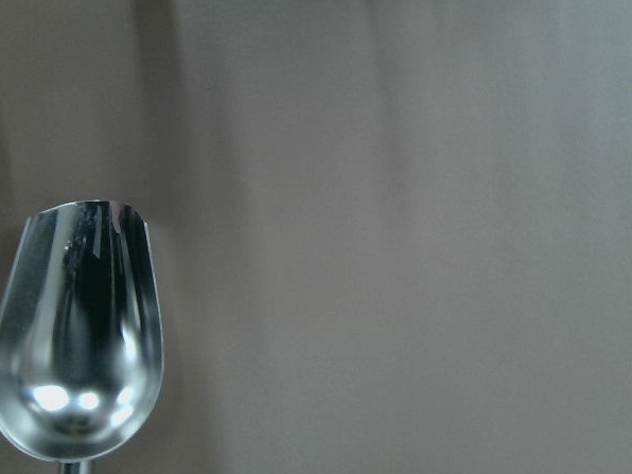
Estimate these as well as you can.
Give me the range from the camera to the point at (391, 266). Roughly is fine. Tell me briefly.
Answer:
The range from the camera to the point at (391, 266) is 32 cm.
Give me the range from the camera to the point at (301, 13). Roughly is fine. Tell me briefly.
Answer:
The range from the camera to the point at (301, 13) is 31 cm.
Give me the range from the camera to the point at (441, 49). Roughly is fine. Tell me briefly.
Answer:
The range from the camera to the point at (441, 49) is 32 cm.
Give me the range from the camera to the point at (439, 167). Roughly is fine. Tell me briefly.
Answer:
The range from the camera to the point at (439, 167) is 32 cm.
Give me the range from the camera to the point at (542, 87). Roughly is fine. Tell me briefly.
Answer:
The range from the camera to the point at (542, 87) is 33 cm.
Give me the range from the camera to the point at (234, 352). Roughly is fine. Tell me briefly.
Answer:
The range from the camera to the point at (234, 352) is 32 cm.
Judging from the image, how far is the point at (301, 13) from the point at (542, 87)? Roughly is fine. Tell me briefly.
Answer:
The distance separating the point at (301, 13) and the point at (542, 87) is roughly 17 cm.
Quick one: depth of the point at (249, 249)? Roughly is fine. Tell me briefly.
Answer:
The range from the camera to the point at (249, 249) is 32 cm.
